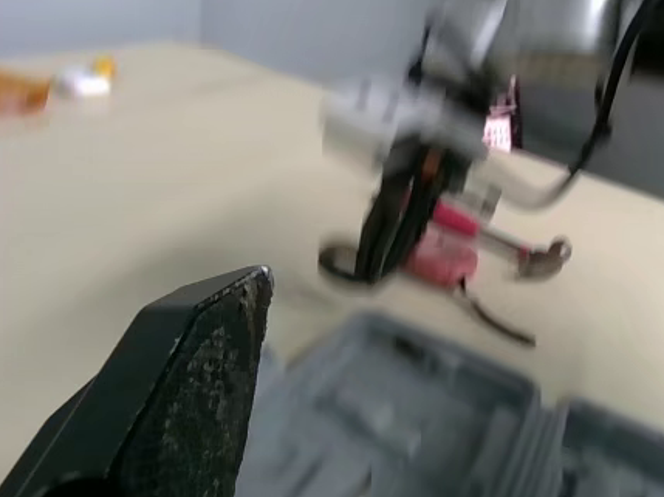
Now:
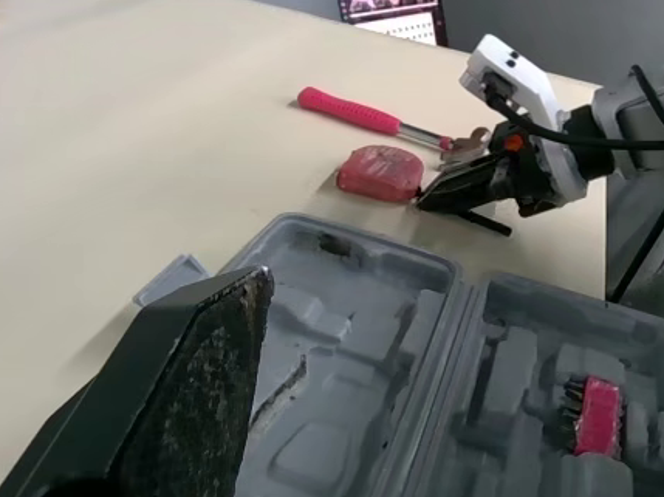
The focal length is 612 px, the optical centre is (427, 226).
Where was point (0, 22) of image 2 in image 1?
[116, 93]
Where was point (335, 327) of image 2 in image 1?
[404, 440]
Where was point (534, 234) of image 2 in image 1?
[613, 358]
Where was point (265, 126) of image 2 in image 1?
[347, 216]
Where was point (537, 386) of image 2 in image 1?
out of view
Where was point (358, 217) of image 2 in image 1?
[432, 320]
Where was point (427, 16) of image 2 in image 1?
[506, 121]
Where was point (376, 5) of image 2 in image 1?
hidden
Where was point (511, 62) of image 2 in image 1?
moved
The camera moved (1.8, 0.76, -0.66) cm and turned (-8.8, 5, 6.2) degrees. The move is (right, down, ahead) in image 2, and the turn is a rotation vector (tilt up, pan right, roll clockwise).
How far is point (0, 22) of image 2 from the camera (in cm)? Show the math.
In image 1: (116, 93)
Lens distortion: too large to triangulate
Estimated depth ≈ 59.9 cm
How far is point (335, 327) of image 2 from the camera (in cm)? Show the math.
In image 1: (404, 440)
Lens distortion: small
With the camera's turn undone = (404, 440) rotated by (8.8, -5, -6.2) degrees = (370, 344)
Parallax in x = 370 - 335 = 35 px
Pixels from centre = 370 - 427 = -57 px
Depth = (focal length × move right - pixels from centre × move ahead) / parallax = (612 × 1.8 - (-57) × (-0.66)) / 35 = (1101.6 - 37.62) / 35 = 1063.98 / 35 = 30.4 cm
